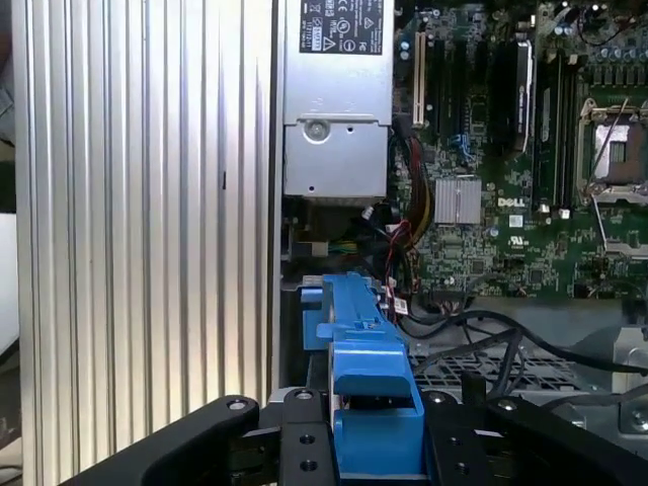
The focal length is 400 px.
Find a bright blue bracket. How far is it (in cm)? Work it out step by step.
Location: (379, 442)
Edge pixels: (333, 384), (409, 365)
Apparent size = sqrt((409 - 333)^2 + (384 - 365)^2) = 78 px
Actual size ≈ 2.0 cm
Depth = focal length * actual size / apparent size = 400 * 2.0 / 78 = 10.3 cm
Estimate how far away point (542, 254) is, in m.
0.395
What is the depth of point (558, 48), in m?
0.382
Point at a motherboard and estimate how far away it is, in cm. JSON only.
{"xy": [522, 101], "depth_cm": 32.0}
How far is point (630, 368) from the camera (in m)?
0.310
